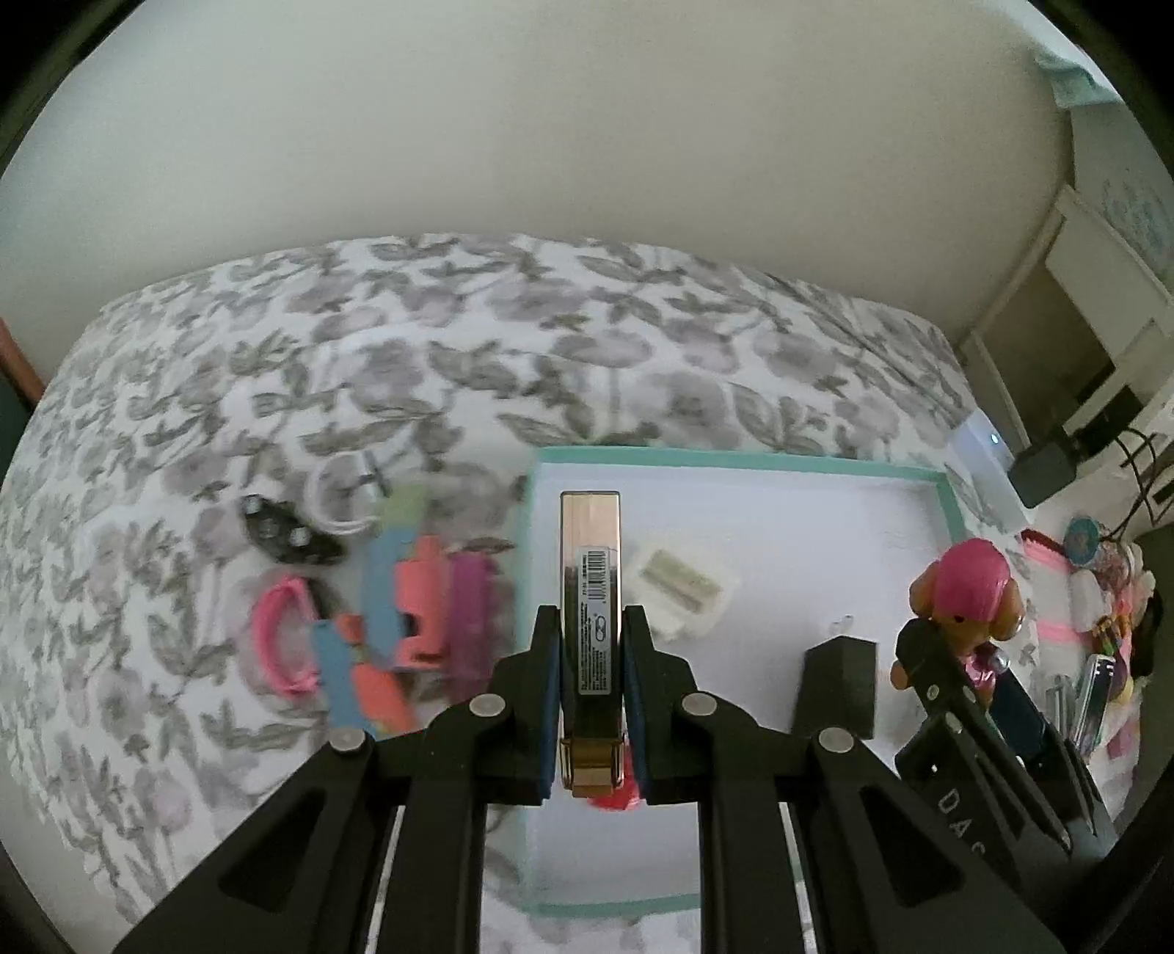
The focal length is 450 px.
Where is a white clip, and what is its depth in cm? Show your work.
Location: (679, 587)
Opposite edges: (640, 548), (713, 625)
Apparent size = √((713 − 640)² + (625 − 548)²) = 106 px
Actual size ≈ 5.0 cm
Distance = focal length × actual size / apparent size = 450 × 5.0 / 106 = 21.2 cm
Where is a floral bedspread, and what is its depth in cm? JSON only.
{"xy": [513, 345], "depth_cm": 30.3}
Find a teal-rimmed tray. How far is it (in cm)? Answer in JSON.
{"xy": [741, 460], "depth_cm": 24.3}
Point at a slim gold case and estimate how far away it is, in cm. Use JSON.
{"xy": [590, 580], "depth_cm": 10.9}
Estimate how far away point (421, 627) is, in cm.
19.6
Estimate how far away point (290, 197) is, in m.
0.333
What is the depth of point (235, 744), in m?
0.170
